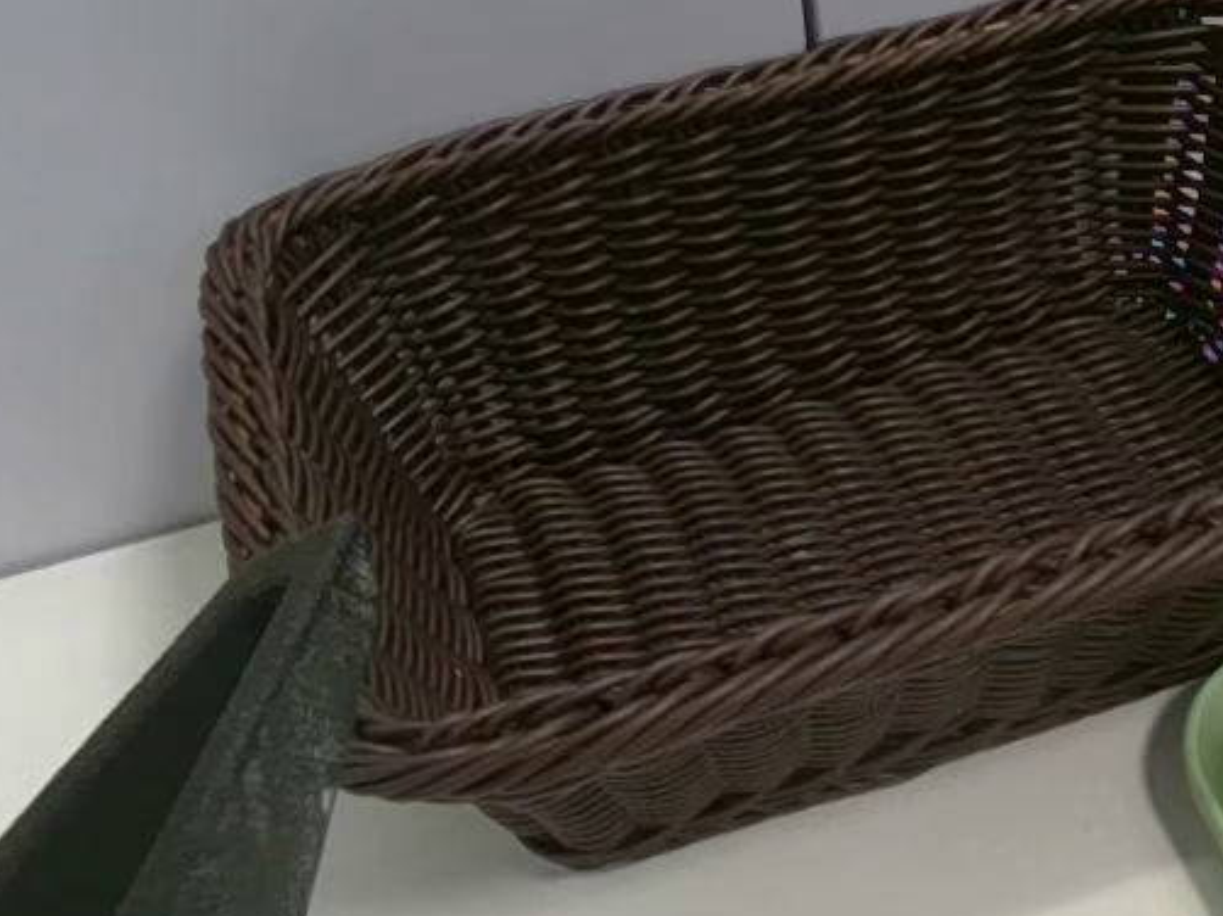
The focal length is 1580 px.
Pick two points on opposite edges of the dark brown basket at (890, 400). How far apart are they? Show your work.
Physical size ~ 19.2 cm
Edge pixels: (809, 48), (1014, 739)
Size in the image = sqrt((1014 - 809)**2 + (739 - 48)**2) = 721 px
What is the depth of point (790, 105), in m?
0.42
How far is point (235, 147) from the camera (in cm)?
40.0
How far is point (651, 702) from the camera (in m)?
0.29
